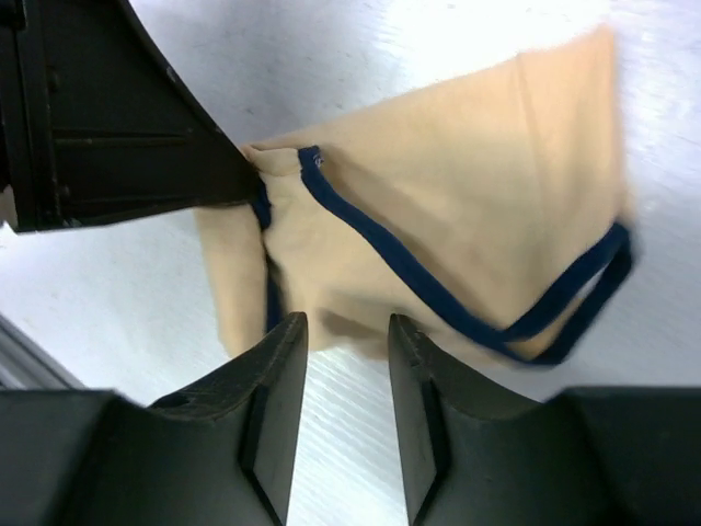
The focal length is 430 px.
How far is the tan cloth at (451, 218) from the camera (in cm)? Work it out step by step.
Physical span ≈ 15.9 cm
Endpoints: (215, 299), (622, 161)
Span in pixels = sqrt((622 - 215)^2 + (299 - 161)^2) = 430 px
Depth = focal length * physical span / span in pixels = 430 * 15.9 / 430 = 15.9 cm
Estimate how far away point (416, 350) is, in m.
0.104
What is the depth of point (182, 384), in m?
0.230
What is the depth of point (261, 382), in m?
0.084
